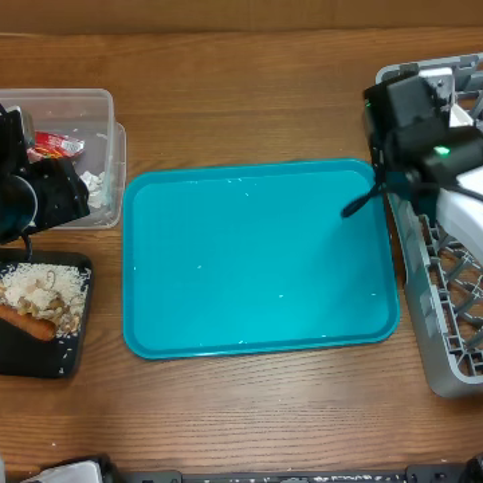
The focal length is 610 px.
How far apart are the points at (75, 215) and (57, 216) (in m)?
0.019
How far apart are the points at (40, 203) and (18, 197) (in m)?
0.043
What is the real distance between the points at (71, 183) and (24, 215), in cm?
7.2
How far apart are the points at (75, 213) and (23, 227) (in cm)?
5.4
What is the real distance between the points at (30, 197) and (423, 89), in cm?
39.9
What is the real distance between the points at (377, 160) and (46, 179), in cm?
39.3
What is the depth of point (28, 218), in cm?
60.2
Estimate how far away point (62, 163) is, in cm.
65.2
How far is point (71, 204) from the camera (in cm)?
63.1
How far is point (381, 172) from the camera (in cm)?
77.3
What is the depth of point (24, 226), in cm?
60.8
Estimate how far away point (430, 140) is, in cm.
60.4
